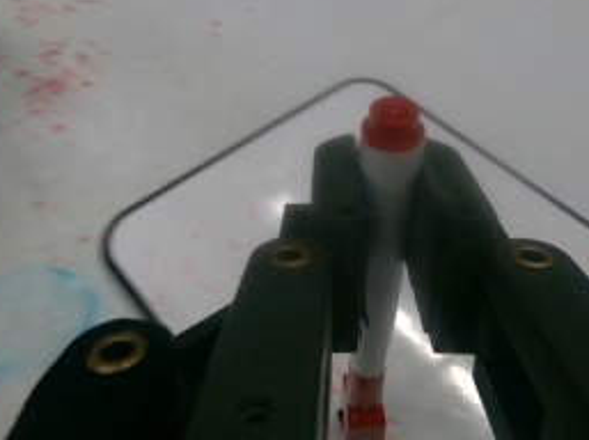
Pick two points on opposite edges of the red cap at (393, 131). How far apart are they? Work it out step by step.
True size ≈ 1.0 cm
Edge pixels: (393, 97), (393, 150)
Size in pixels = 150 - 97 = 53 px
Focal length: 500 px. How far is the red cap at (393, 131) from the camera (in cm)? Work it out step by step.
Distance from the camera = focal length · true size / size in pixels = 500 · 1.0 / 53 = 9.4 cm
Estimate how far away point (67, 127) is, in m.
0.239
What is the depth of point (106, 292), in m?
0.186
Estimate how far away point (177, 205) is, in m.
0.210
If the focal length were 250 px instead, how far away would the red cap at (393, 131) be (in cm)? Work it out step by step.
Distance from the camera = focal length · true size / size in pixels = 250 · 1.0 / 53 = 4.7 cm
